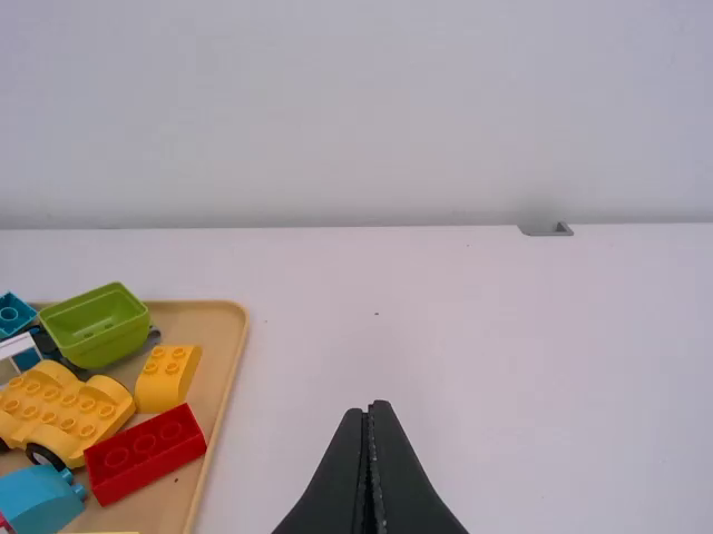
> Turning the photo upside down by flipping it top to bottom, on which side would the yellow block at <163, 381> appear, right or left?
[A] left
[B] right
[A]
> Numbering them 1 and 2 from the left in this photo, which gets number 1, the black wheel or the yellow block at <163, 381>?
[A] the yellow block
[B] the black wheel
[B]
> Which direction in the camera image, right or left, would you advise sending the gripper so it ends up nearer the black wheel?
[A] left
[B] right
[A]
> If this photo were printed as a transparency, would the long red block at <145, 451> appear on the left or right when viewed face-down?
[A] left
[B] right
[B]
